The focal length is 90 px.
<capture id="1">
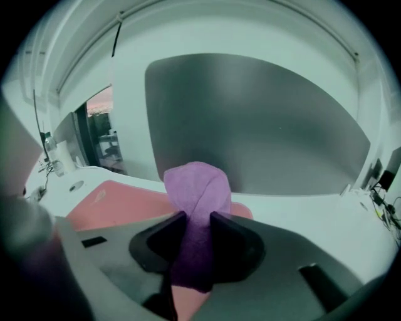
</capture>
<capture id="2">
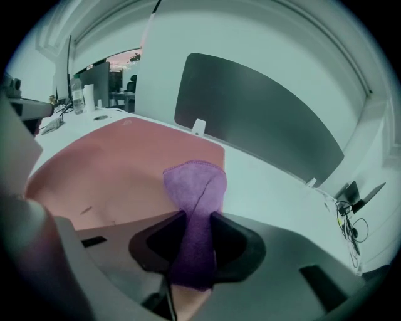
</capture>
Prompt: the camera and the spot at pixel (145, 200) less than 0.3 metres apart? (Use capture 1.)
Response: yes

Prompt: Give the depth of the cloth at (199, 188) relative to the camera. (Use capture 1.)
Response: around 0.110 metres

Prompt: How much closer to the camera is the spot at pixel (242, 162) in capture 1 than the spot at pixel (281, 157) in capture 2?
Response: 0.136 metres

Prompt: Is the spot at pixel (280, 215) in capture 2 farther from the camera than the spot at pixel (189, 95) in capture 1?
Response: yes

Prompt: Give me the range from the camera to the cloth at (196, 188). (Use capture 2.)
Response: around 0.110 metres

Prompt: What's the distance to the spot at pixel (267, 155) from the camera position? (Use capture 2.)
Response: around 0.304 metres

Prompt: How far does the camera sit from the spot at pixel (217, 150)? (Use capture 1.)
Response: around 0.151 metres

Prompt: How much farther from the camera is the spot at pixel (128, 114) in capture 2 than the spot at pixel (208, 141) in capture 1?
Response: 0.192 metres

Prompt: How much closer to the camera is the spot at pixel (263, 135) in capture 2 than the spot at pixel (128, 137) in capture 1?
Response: 0.200 metres

